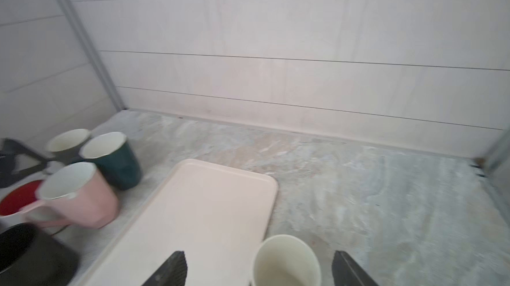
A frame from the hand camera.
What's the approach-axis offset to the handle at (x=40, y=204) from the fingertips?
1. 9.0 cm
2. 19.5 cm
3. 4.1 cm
2
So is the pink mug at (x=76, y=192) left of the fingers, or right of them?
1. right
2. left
2
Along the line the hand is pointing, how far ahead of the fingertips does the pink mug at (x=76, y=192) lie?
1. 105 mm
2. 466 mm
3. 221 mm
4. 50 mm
3
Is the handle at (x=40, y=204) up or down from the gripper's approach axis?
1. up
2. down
2
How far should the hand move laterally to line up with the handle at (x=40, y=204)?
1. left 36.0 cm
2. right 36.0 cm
1
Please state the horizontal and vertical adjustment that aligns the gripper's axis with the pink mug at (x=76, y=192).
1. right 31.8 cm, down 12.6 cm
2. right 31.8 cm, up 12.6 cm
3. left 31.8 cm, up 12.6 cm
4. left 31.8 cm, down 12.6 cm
4
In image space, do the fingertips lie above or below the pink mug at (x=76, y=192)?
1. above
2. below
2
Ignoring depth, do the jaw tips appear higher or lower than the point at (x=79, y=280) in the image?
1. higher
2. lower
1
